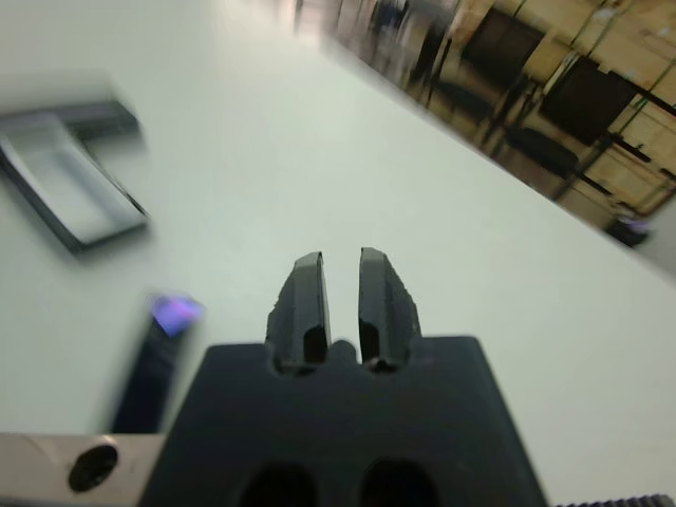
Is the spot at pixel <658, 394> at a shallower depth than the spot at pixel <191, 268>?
no
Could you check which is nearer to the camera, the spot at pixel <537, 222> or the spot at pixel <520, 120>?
the spot at pixel <537, 222>
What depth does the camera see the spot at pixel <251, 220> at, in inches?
10.9 inches
